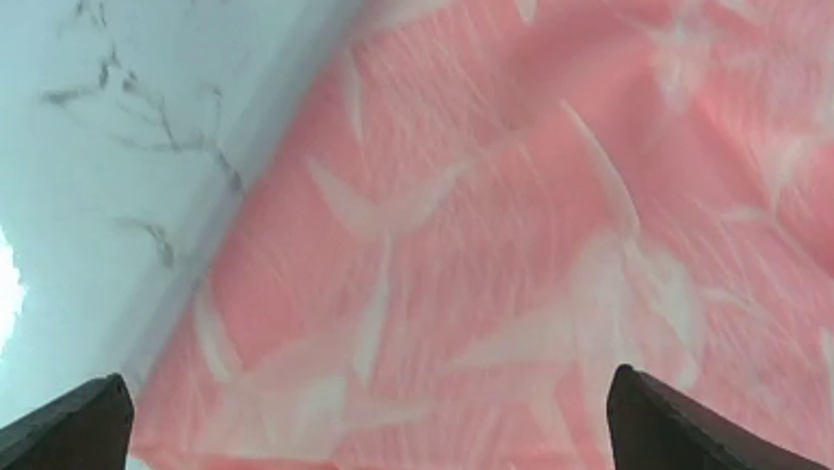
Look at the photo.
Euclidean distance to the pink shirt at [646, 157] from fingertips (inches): 6
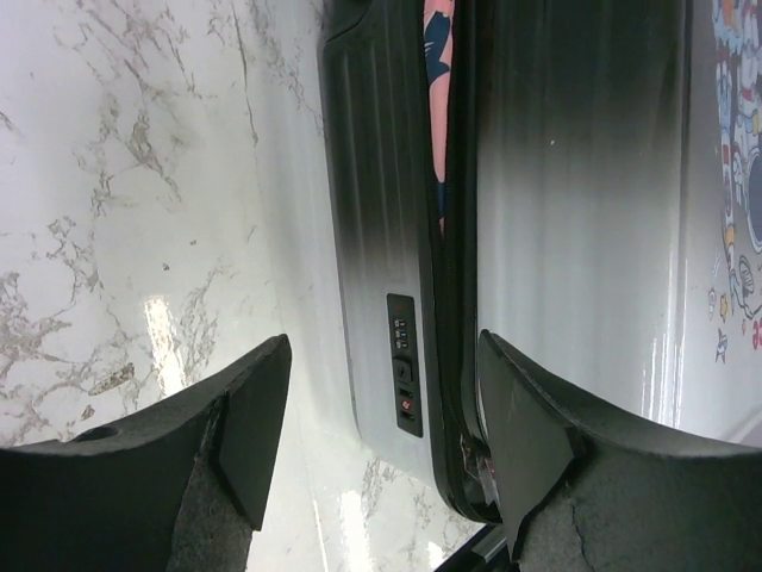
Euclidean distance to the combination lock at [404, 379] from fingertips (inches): 7
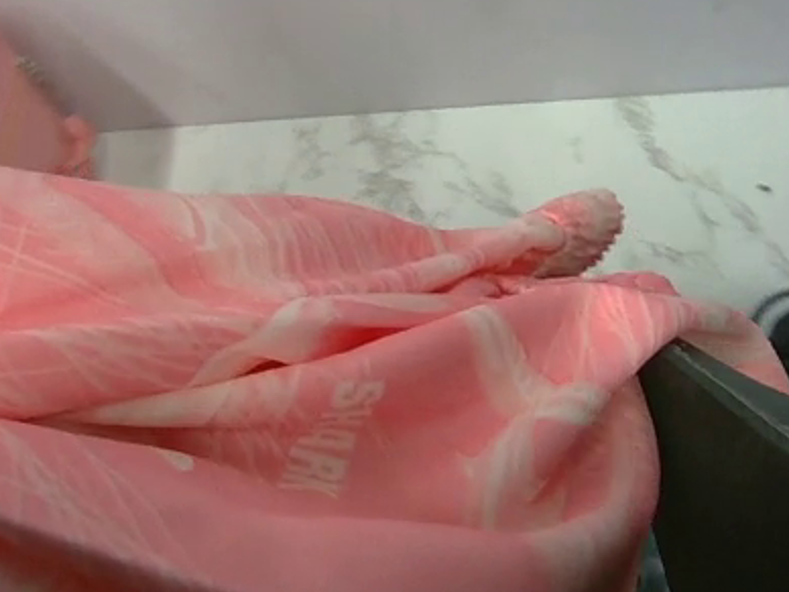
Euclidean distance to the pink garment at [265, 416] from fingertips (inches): 2
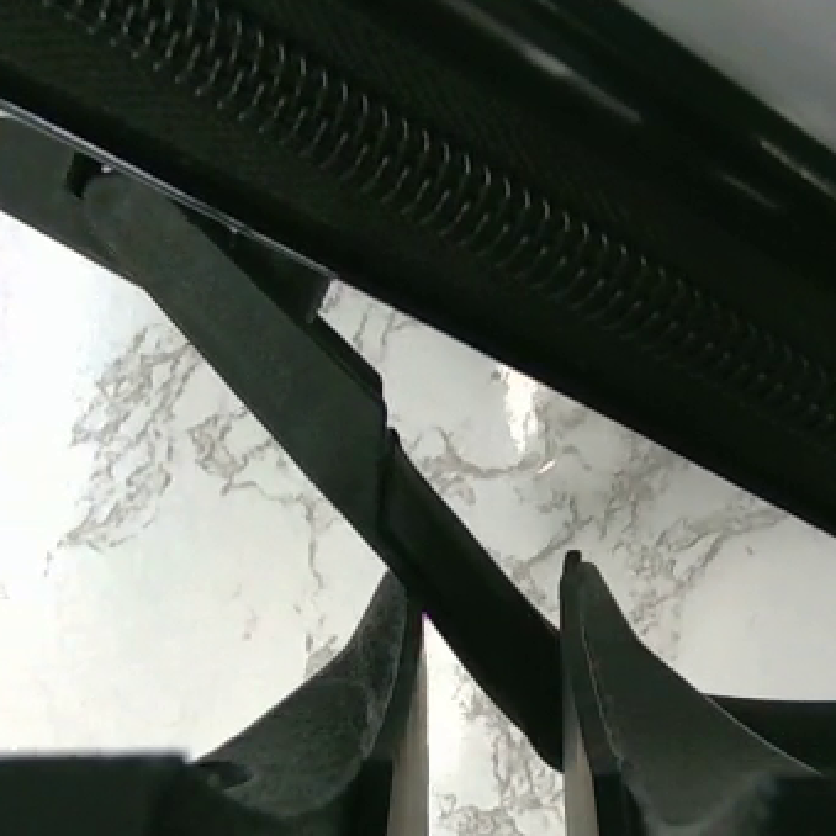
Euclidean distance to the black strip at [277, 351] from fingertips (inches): 2
